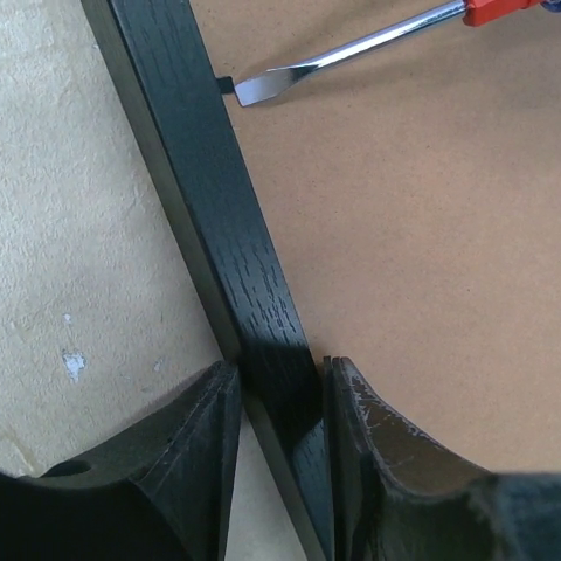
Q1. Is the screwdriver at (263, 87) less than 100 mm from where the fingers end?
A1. Yes

